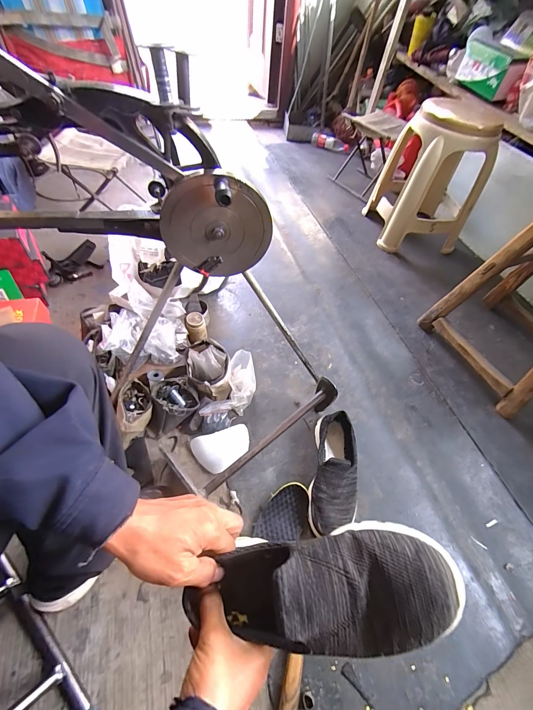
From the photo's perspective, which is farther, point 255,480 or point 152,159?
point 255,480

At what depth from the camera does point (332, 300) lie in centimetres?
98.1

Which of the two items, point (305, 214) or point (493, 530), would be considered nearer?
point (493, 530)

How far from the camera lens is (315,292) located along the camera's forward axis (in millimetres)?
994

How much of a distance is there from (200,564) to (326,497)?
0.358 m

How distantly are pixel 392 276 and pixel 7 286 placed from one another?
108.2 cm

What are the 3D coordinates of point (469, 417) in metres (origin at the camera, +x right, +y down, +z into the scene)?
(0.517, 0.159, 0.781)

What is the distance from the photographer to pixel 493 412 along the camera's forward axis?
0.792 m

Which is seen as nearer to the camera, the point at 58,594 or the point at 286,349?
the point at 58,594

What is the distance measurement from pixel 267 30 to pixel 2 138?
3.764ft

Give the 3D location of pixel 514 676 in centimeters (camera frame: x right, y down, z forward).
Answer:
(42.2, 54.7, 52.4)

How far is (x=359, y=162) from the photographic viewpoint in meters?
1.365

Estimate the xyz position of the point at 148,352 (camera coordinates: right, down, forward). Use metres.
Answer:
(-0.265, -0.006, 0.713)

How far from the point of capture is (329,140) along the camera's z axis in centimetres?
149.0

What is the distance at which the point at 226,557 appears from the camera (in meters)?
0.331

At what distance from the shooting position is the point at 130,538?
0.958 ft

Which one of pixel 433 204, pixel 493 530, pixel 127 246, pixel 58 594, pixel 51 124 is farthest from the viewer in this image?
pixel 433 204

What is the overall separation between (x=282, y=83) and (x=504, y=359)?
1394 mm

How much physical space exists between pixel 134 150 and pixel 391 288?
2.781 ft

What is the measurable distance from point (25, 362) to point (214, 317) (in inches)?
23.01

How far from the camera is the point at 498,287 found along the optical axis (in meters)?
0.924

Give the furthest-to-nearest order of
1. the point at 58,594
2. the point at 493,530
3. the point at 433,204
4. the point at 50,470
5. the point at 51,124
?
1. the point at 433,204
2. the point at 493,530
3. the point at 58,594
4. the point at 51,124
5. the point at 50,470

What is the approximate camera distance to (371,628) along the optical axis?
26.8cm
